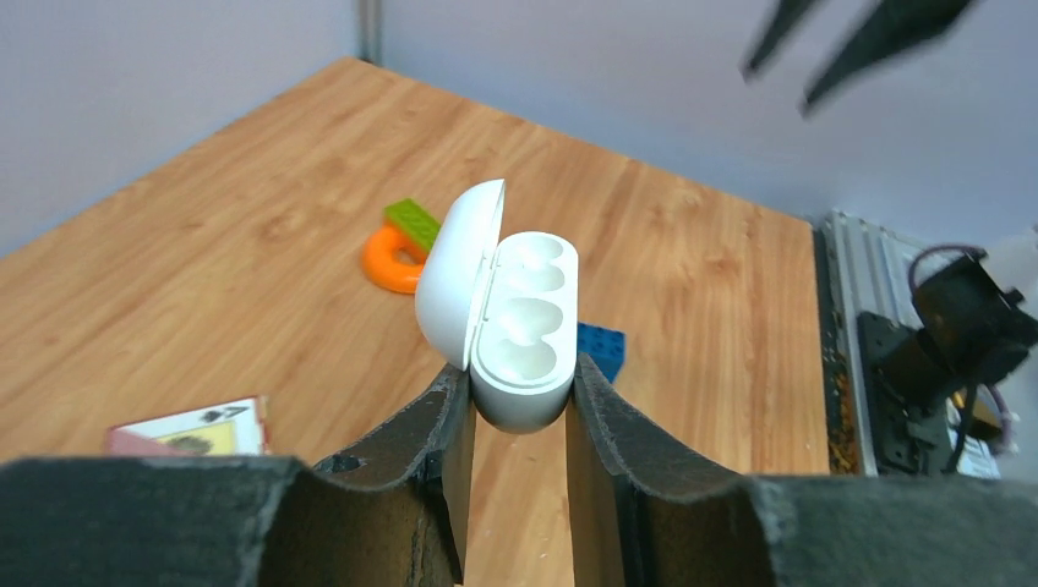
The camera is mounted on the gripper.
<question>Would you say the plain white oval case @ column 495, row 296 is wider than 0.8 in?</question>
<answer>yes</answer>
